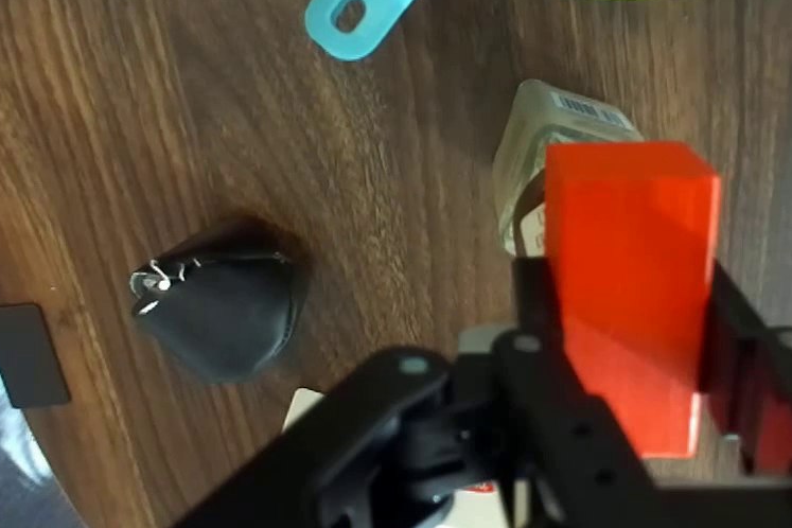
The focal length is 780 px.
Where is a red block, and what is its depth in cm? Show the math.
Pixel: (632, 191)
Edge pixels: (560, 299), (708, 299)
Apparent size = 708 - 560 = 148 px
Physical size: about 2.8 cm
Distance = focal length * physical size / apparent size = 780 * 2.8 / 148 = 14.8 cm
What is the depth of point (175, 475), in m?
0.368
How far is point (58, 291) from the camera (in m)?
0.330
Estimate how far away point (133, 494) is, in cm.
37.1
